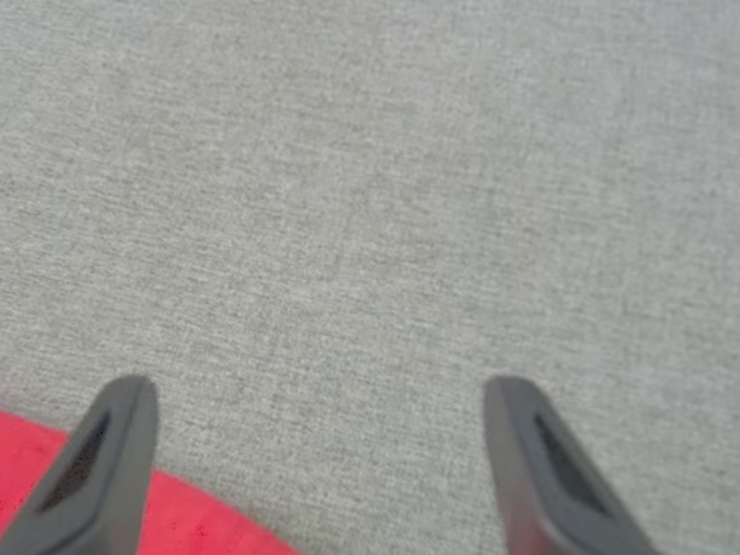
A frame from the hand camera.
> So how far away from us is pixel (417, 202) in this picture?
24.4 cm
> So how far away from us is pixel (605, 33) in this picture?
28.2 cm
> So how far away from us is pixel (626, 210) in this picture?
24.1 cm
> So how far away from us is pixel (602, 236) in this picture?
23.6 cm
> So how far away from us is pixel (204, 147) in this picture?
25.7 cm
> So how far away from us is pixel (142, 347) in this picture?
22.0 cm
